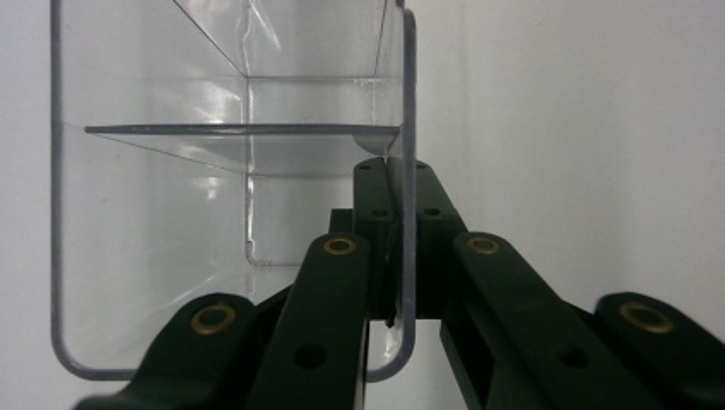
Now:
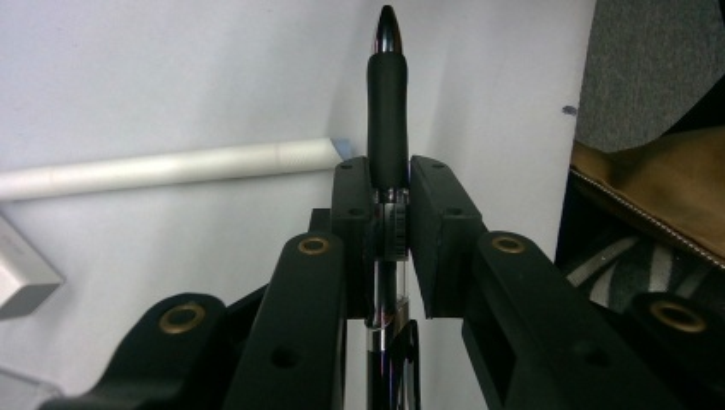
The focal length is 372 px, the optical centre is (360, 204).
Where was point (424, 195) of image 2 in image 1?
on the gripper
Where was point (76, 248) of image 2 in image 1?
out of view
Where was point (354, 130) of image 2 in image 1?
out of view
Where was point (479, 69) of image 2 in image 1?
out of view
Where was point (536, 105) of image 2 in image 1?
out of view
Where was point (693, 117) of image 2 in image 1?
out of view
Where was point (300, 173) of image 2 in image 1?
out of view
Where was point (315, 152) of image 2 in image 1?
out of view
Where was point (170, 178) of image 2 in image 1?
out of view
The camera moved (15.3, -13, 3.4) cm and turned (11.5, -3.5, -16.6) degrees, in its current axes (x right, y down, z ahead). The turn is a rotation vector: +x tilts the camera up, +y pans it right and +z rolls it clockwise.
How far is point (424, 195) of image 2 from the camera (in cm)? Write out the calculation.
Match in image 1: it moves with the camera, so can't triangulate
Depth by eye ≈ 9.4 cm
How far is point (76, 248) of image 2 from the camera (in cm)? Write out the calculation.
Match in image 1: out of view, so can't triangulate
Depth by eye ≈ 15.1 cm
